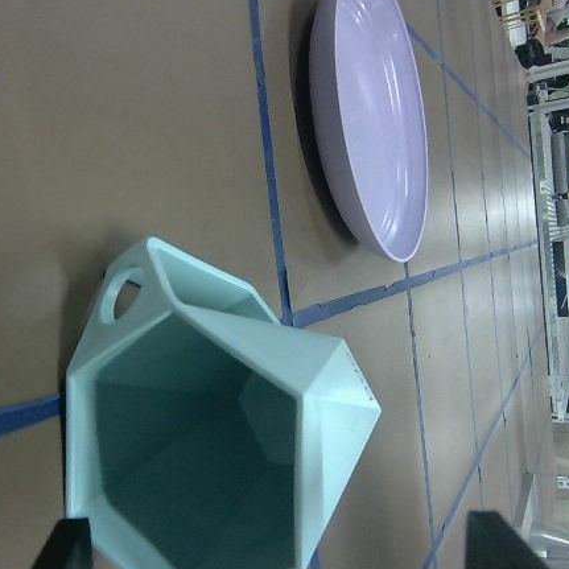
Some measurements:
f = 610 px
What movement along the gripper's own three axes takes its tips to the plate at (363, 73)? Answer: right: 8.2 centimeters, up: 19.3 centimeters and forward: 30.3 centimeters
